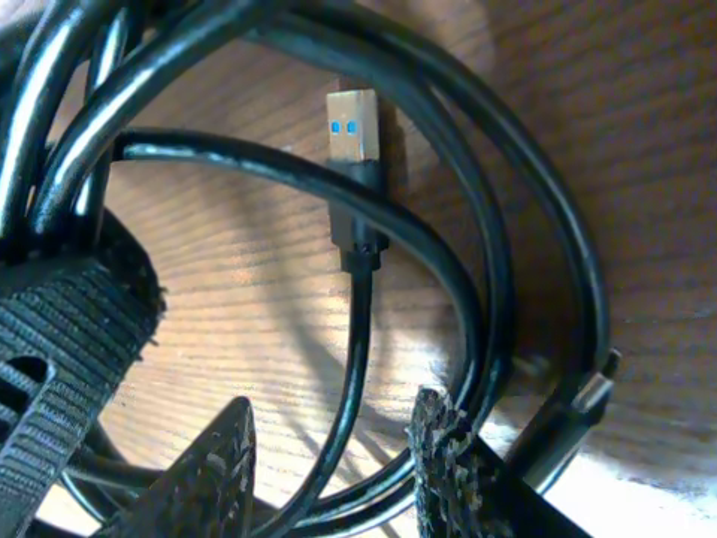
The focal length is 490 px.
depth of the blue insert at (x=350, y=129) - 9 centimeters
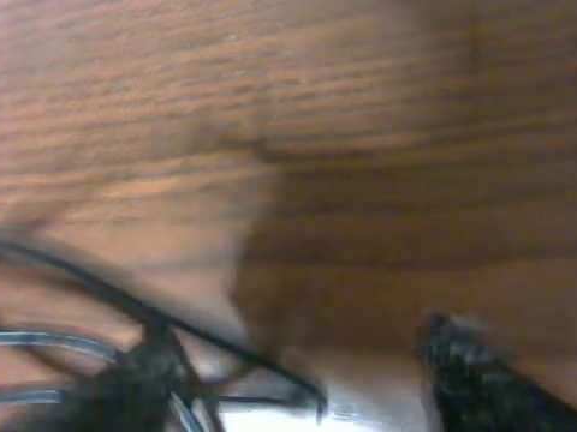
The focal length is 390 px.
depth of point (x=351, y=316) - 12 centimeters
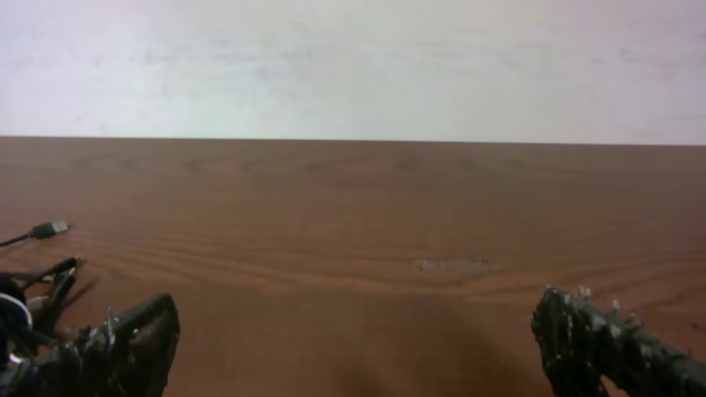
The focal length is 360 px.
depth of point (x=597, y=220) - 40 centimeters
